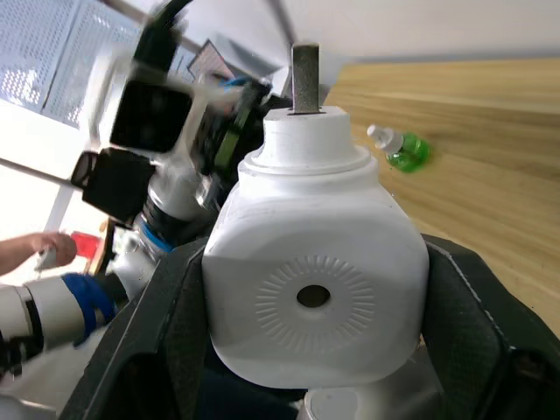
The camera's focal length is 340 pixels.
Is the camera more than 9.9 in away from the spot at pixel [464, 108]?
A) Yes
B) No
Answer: A
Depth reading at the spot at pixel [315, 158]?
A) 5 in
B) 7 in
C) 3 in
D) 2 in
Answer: C
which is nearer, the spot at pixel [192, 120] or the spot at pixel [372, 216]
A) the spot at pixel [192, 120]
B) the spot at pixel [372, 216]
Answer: B
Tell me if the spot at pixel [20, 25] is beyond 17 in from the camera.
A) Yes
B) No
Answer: A
